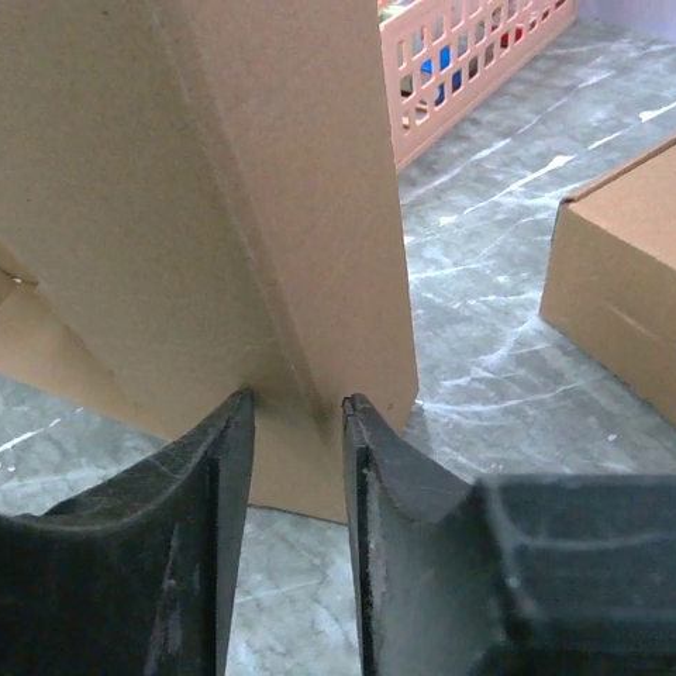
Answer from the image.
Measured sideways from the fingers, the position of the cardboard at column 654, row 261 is 5 inches to the right.
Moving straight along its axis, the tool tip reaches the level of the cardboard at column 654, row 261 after 2 inches.
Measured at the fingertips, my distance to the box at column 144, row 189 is 3 inches.
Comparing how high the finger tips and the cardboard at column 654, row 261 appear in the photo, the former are lower.
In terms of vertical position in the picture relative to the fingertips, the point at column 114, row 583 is further down.
